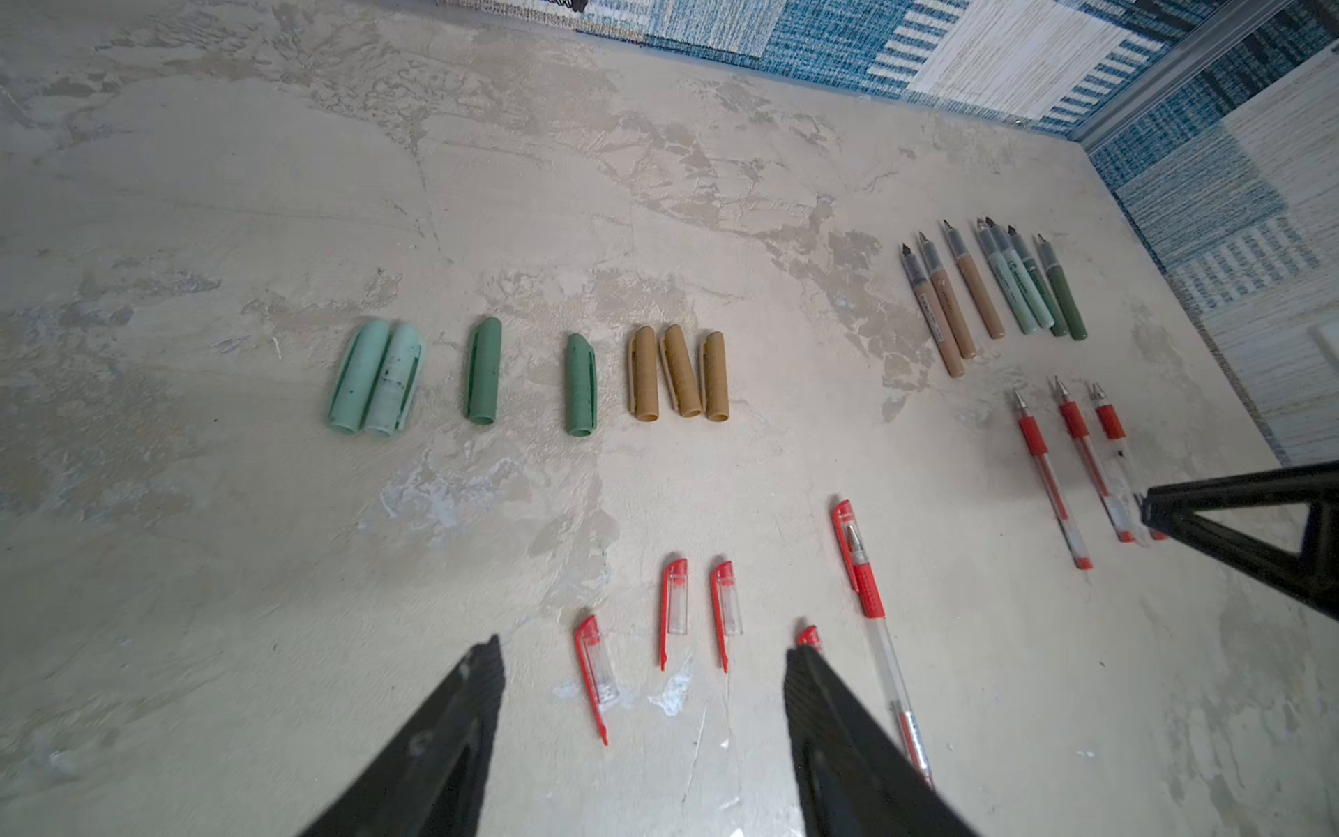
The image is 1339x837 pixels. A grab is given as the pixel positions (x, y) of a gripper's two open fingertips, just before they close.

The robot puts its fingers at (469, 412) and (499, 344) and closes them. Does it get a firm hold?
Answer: No

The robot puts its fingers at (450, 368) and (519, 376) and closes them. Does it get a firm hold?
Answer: Yes

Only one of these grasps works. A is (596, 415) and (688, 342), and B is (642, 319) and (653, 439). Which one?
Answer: B

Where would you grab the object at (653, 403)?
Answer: [[637, 325], [647, 432]]

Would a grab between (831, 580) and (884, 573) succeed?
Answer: Yes

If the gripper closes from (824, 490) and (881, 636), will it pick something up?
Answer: Yes

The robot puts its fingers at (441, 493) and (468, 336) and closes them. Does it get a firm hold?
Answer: No

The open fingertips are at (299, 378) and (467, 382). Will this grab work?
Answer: No

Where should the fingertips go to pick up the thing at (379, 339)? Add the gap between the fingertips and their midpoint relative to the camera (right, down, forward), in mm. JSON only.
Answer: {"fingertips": [[358, 449], [395, 317]], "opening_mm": 73, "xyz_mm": [-139, -12, 246]}

